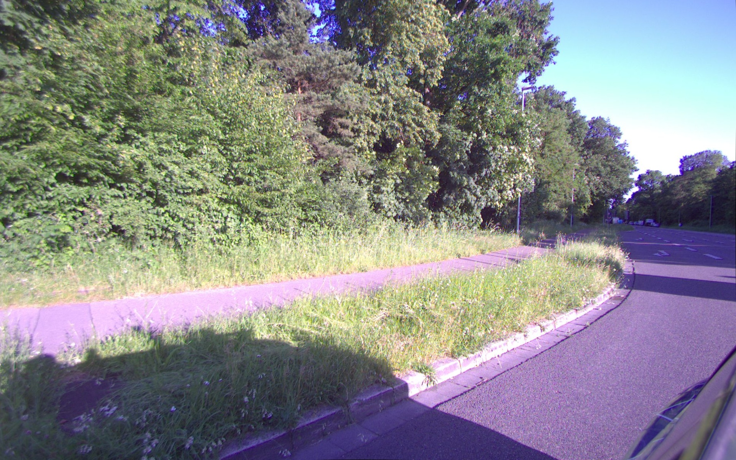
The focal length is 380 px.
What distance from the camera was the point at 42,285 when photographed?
6.02 m

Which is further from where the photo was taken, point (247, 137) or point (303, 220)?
point (303, 220)

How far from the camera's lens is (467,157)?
17145mm

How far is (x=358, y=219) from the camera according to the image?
1193 centimetres

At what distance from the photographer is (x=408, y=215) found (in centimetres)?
1497

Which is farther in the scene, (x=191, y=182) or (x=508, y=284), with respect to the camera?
(x=191, y=182)

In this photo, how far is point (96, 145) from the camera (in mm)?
6550

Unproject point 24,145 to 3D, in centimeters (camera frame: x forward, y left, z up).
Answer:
(613, 545, 124)

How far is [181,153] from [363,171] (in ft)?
24.3

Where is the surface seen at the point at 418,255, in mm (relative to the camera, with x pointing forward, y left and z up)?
(11445, -1651, -861)

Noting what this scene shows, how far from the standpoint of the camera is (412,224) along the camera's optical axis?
14896 millimetres

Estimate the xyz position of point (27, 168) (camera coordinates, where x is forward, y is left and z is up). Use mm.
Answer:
(6619, 5834, 954)

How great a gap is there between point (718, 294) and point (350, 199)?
9.44 meters

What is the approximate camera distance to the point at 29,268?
6.37 metres

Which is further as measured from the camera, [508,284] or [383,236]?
[383,236]

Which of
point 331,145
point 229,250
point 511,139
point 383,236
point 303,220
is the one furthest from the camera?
point 511,139

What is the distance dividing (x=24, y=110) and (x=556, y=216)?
1791 inches

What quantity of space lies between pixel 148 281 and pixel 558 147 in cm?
5030

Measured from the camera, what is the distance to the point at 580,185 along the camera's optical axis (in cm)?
5484

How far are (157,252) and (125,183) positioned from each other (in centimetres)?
142

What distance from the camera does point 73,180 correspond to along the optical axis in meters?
7.32

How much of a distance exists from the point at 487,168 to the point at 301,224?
9.70 m

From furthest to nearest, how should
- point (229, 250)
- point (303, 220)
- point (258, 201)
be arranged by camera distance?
point (303, 220) > point (258, 201) > point (229, 250)
